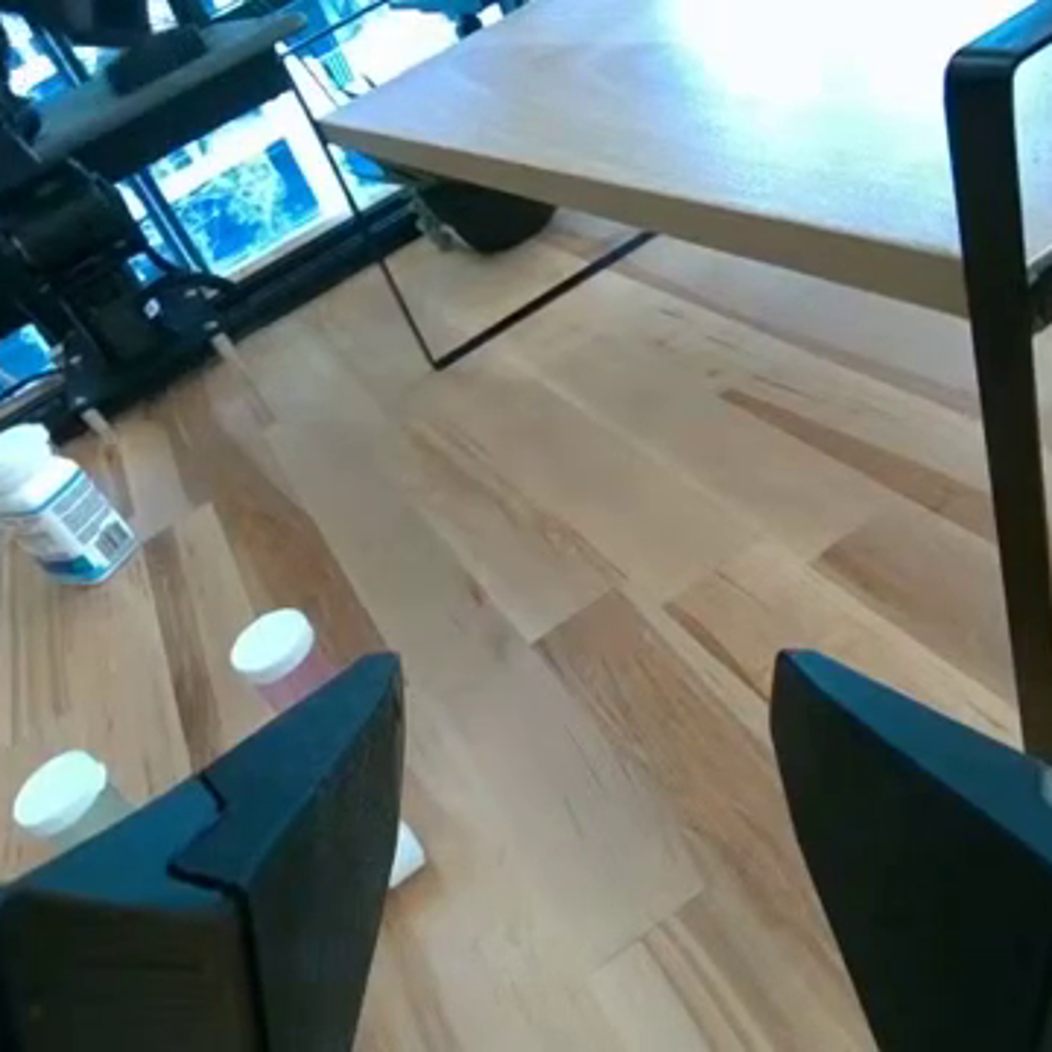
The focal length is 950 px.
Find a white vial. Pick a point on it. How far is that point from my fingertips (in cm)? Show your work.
Where the fingertips would meet: at (604, 688), depth ≈ 10.9 cm
White vial: at (48, 501), depth ≈ 47.0 cm
Forward = object depth - fingertip depth = 47.0 - 10.9 = 36.1 cm
Right of the fingertips ≈ -24.3 cm
Down from the fingertips ≈ -3.2 cm
Straight-line distance = √(forward² + right² + down²) = √(36.1² + (-24.3)² + (-3.2)²) = 43.6 cm
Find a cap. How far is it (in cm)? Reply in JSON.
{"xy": [62, 790], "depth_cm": 28.4}
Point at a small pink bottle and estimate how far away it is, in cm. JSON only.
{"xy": [276, 656], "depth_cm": 29.4}
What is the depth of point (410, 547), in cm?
42.3
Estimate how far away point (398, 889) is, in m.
0.286
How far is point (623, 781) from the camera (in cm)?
28.5
